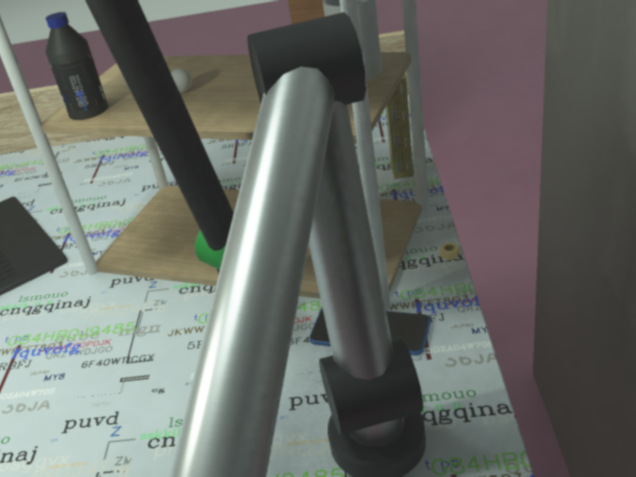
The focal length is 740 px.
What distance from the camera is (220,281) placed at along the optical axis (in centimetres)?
56.7

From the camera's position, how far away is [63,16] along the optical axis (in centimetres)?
101.7

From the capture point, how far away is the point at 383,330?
2.545 ft

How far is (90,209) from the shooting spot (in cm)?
142.5

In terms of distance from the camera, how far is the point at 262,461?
50.0 centimetres

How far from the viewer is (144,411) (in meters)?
0.968

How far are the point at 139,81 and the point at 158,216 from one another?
1.875ft

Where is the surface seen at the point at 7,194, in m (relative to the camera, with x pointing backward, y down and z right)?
(-1.527, -0.093, -0.659)

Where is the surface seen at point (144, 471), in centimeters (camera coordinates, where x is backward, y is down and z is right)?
(-88.7, 28.5, -21.2)

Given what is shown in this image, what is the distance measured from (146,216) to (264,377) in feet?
2.923

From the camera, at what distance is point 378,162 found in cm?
141.7

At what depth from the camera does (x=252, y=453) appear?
0.492 m

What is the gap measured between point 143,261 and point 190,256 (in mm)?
83

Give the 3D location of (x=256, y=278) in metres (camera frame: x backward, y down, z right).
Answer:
(-0.549, 0.030, -0.046)

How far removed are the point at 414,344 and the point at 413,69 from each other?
415mm

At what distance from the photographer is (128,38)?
2.506ft

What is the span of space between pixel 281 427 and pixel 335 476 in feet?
0.336
